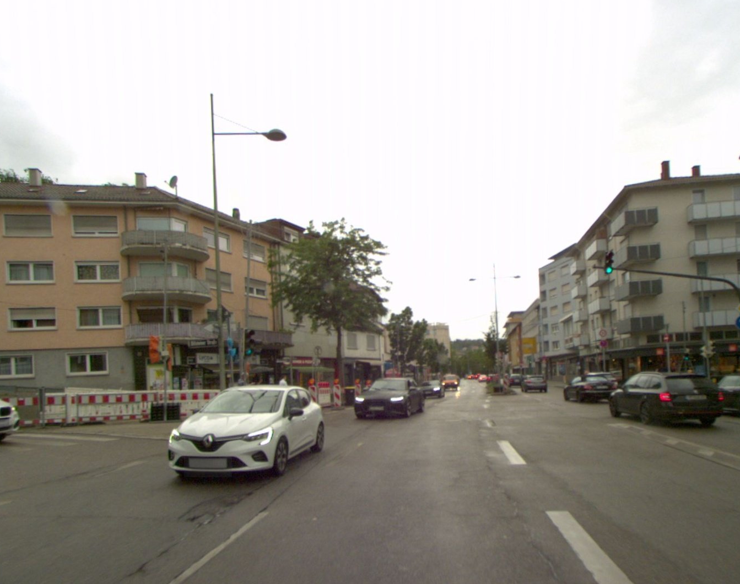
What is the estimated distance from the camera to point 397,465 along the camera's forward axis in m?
8.74

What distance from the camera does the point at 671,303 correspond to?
127ft

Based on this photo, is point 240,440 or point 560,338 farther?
point 560,338

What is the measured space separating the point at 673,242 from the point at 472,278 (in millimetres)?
16294

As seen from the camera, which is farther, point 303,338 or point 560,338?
point 560,338

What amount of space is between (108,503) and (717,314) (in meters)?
42.9

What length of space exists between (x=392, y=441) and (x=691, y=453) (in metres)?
6.49

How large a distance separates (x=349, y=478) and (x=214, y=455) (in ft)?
7.17

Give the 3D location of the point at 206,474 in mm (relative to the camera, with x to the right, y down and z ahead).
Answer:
(-2326, 2630, 7017)

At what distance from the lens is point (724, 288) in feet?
125

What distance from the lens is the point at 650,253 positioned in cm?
3873

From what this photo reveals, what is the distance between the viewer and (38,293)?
31.2 m

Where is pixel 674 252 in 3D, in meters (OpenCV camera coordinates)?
(24.30, -3.01, 39.40)

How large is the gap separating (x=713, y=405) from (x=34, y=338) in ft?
111

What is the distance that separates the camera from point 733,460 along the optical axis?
309 inches

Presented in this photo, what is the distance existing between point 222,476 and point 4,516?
8.67 ft

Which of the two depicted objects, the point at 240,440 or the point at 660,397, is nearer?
the point at 240,440

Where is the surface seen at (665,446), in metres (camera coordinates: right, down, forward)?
(6.15, 3.17, 9.61)

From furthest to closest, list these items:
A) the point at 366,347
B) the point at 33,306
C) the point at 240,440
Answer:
the point at 366,347, the point at 33,306, the point at 240,440

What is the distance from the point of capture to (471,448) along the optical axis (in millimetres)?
10306

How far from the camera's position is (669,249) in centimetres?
3948

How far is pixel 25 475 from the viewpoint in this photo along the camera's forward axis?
29.5ft

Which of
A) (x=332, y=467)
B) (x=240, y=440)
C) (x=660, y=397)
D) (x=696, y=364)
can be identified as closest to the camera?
(x=240, y=440)
